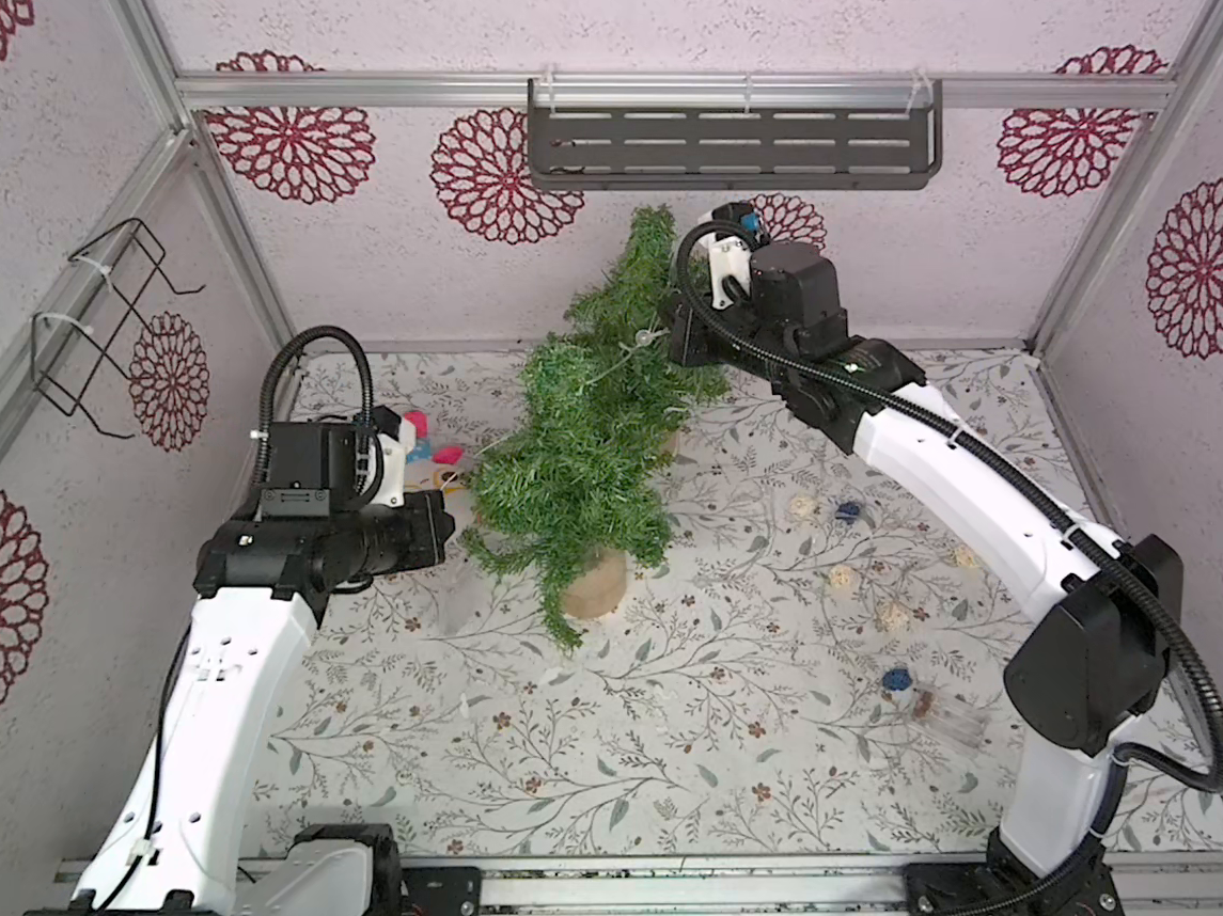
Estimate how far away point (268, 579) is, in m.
0.52
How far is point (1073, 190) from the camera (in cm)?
108.3
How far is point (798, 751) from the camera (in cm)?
85.9
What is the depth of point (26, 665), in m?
0.74
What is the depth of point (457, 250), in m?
1.15
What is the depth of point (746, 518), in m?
1.04
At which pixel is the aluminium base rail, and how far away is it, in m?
(811, 913), 0.767 m
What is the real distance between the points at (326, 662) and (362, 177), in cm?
61.6
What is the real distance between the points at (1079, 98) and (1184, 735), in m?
0.74
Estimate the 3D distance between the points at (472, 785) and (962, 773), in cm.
51.7
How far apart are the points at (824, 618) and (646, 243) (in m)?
0.49
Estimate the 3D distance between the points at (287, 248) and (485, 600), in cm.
58.9
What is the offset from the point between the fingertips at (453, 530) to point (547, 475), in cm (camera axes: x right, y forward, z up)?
9.7, -3.7, 5.6
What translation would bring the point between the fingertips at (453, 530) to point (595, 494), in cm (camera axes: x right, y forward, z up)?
14.3, -5.6, 4.0
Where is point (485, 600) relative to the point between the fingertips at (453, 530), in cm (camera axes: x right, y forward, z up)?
-0.2, 17.9, -11.0
